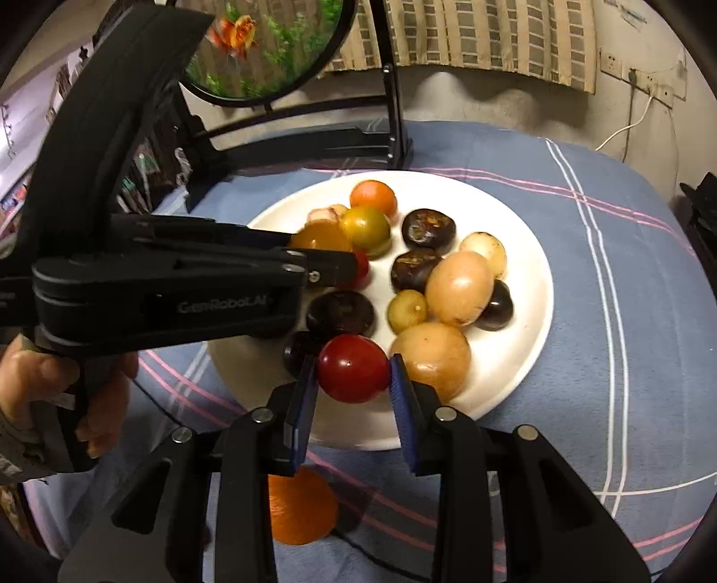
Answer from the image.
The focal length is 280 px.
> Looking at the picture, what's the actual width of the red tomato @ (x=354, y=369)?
1.2 inches.
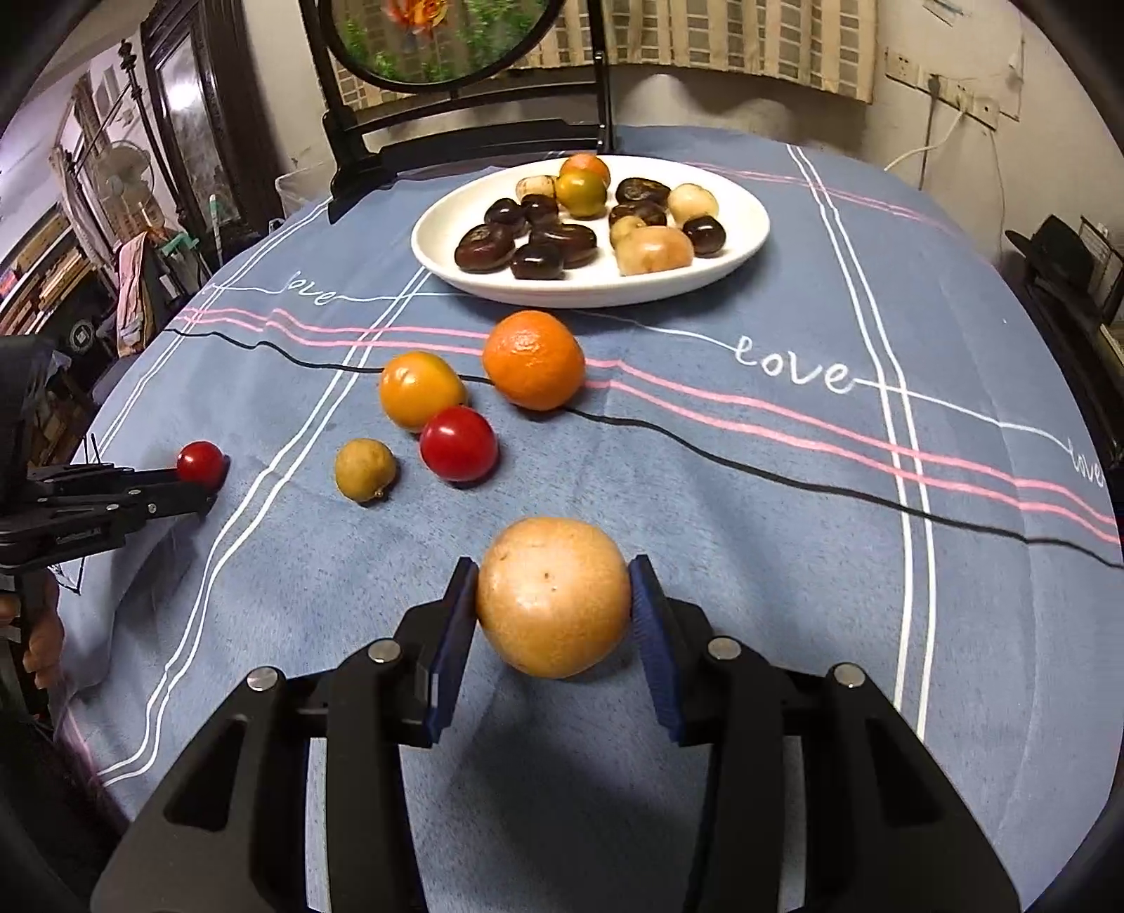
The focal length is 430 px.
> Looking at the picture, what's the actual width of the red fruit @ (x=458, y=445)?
1.2 inches.
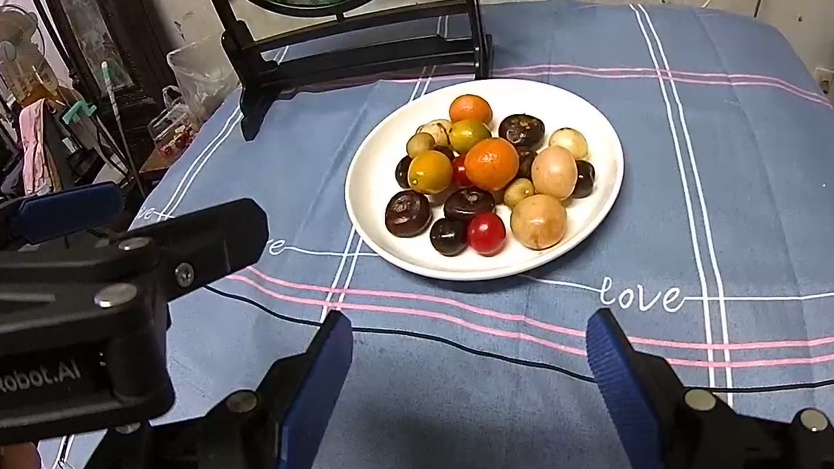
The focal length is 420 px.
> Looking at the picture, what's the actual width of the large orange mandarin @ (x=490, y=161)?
1.8 inches.
